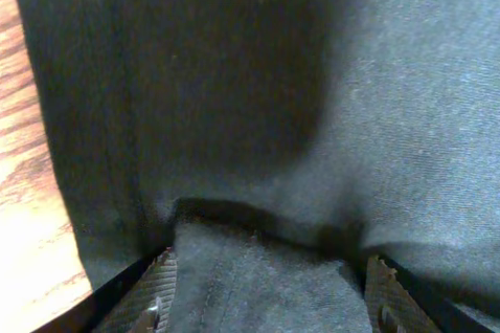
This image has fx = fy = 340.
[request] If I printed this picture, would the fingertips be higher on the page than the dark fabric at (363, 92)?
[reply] No.
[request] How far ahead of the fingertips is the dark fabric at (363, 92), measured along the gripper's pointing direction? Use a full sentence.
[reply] The dark fabric at (363, 92) lies ahead of the gripper tips, along the gripper axis, by 1.3 cm.
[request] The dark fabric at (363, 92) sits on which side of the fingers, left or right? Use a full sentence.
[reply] The lateral correction needed for the dark fabric at (363, 92) is to the right.
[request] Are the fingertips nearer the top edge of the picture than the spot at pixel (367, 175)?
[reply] No.
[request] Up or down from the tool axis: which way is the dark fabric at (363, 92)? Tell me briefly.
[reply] The gripper should go up.
